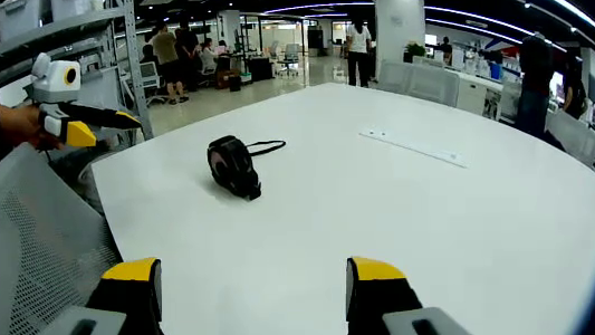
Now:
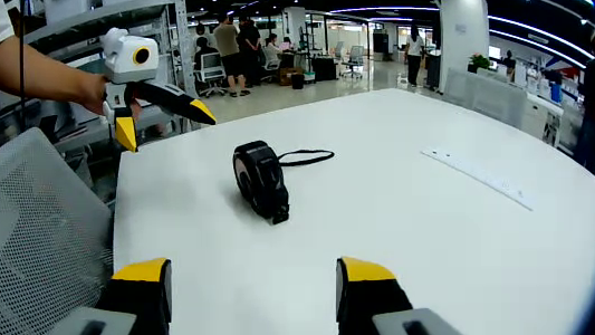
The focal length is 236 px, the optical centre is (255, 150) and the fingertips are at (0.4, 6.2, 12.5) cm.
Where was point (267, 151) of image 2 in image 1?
[237, 142]
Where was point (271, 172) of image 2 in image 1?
[244, 158]
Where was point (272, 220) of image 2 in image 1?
[249, 197]
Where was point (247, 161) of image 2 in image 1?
[223, 152]
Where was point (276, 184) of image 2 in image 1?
[247, 168]
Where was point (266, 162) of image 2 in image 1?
[238, 151]
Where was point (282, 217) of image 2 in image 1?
[256, 194]
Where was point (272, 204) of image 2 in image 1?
[248, 185]
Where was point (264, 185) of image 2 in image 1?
[239, 170]
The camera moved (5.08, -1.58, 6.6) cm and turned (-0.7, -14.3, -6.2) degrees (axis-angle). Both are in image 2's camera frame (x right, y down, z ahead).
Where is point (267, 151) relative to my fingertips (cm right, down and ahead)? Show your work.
Same point in image 1: (237, 142)
Lens distortion: small
Corrected for the turn = (237, 142) rotated by (0.7, 14.3, 6.2) degrees = (297, 140)
Disparity in x = 297 − 267 = 30 px
Pixels from centre = 297 − 255 = 42 px
Depth = (focal length × move right − pixels from centre × move ahead) / disparity = (236 × 5.08 − 42 × 6.6) / 30 = (1198.88 − 277.2) / 30 = 921.68 / 30 = 30.7 cm
Right of the camera = (x − centre x) × depth / focal length = (267 − 255) × 30.7 / 236 = 1.6 cm
Down from the camera = (y − centre y) × depth / focal length = (151 − 150) × 30.7 / 236 = 0.1 cm
From the fingertips = (right, down, depth) − fingertips = (1.6, 0.1, 30.7) − (0.4, 6.2, 12.5) = (1.2, -6.1, 18.2) cm
Would closing now pinch that exact spot? no
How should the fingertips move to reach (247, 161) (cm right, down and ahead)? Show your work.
Same point in image 1: (223, 152)
Lens distortion: small
Corrected for the turn = (223, 152) rotated by (0.7, 14.3, 6.2) degrees = (282, 149)
Disparity in x = 282 − 247 = 35 px
Pixels from centre = 282 − 255 = 27 px
Depth = (focal length × move right − pixels from centre × move ahead) / disparity = (236 × 5.08 − 27 × 6.6) / 35 = (1198.88 − 178.2) / 35 = 1020.68 / 35 = 29.2 cm
Right of the camera = (x − centre x) × depth / focal length = (247 − 255) × 29.2 / 236 = -1.0 cm
Down from the camera = (y − centre y) × depth / focal length = (161 − 150) × 29.2 / 236 = 1.4 cm
From the fingertips = (right, down, depth) − fingertips = (-1.0, 1.4, 29.2) − (0.4, 6.2, 12.5) = (-1.4, -4.8, 16.7) cm
Would closing now pinch that exact spot? no
